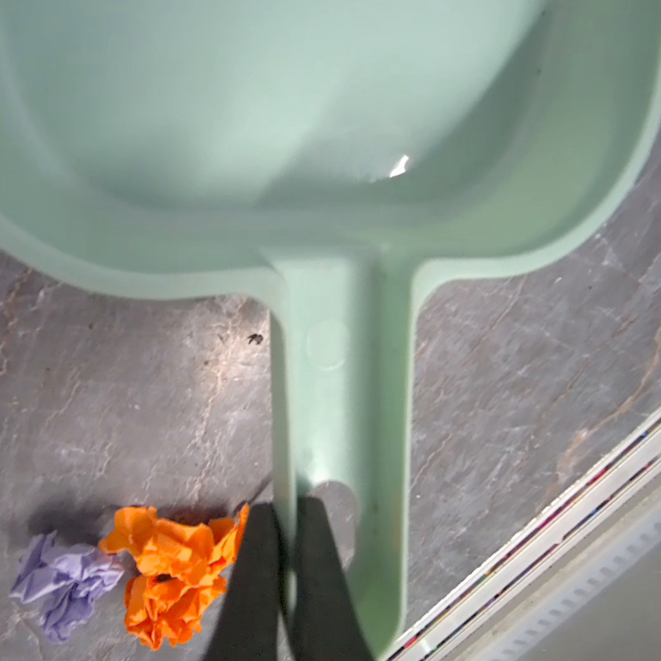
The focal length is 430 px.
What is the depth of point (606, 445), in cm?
21.8
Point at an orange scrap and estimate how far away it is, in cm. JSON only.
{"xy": [182, 556], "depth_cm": 15.0}
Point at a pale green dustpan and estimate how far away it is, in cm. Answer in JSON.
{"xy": [304, 111], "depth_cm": 10.2}
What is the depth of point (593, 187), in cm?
9.2
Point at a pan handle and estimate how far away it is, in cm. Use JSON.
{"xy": [342, 311], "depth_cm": 8.9}
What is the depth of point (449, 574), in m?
0.23
